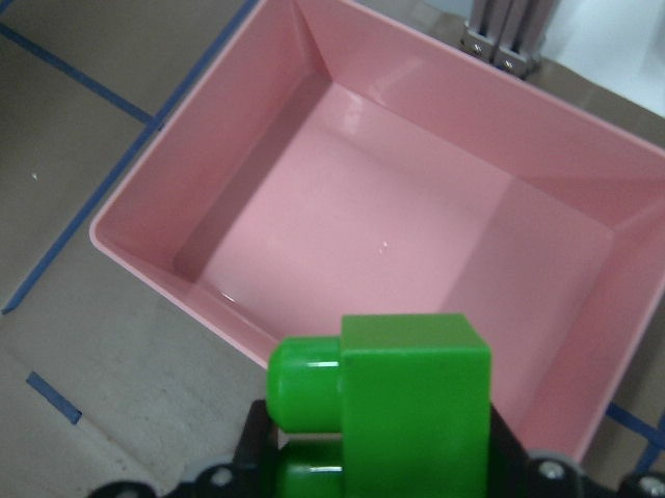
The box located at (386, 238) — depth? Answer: 403 millimeters
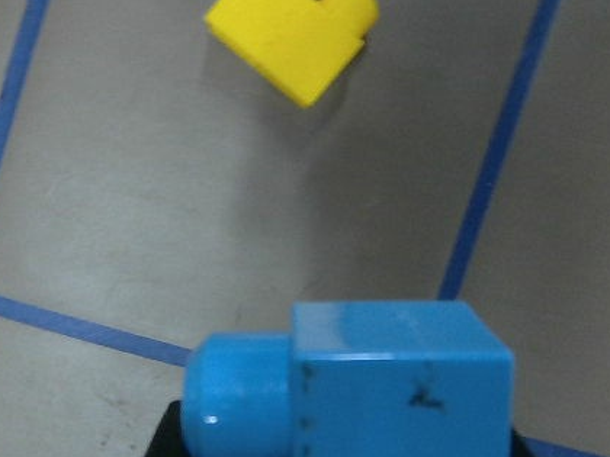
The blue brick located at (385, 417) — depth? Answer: 119 millimeters
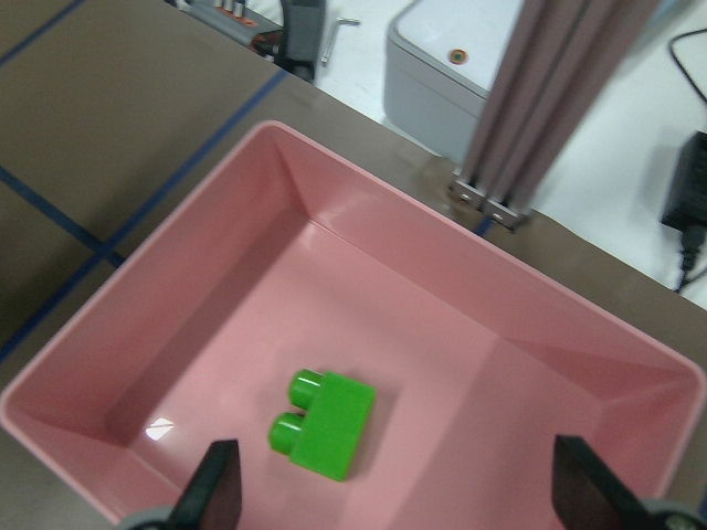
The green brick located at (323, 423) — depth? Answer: 338 millimeters
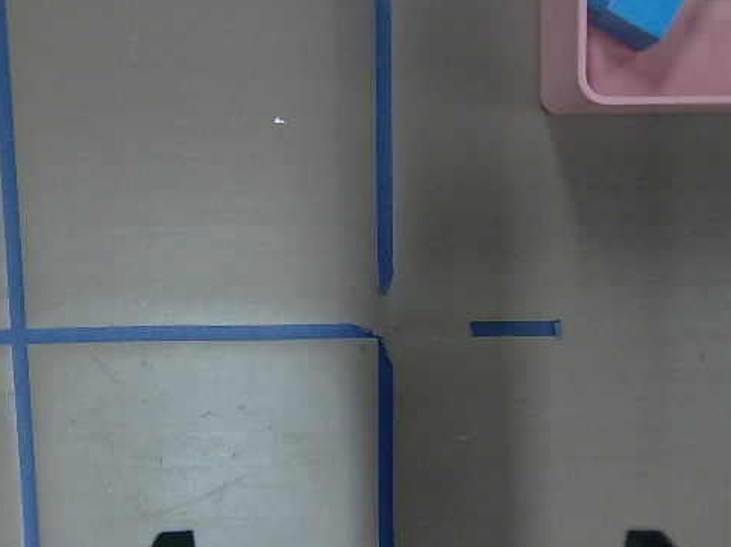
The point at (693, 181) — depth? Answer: 460 millimeters
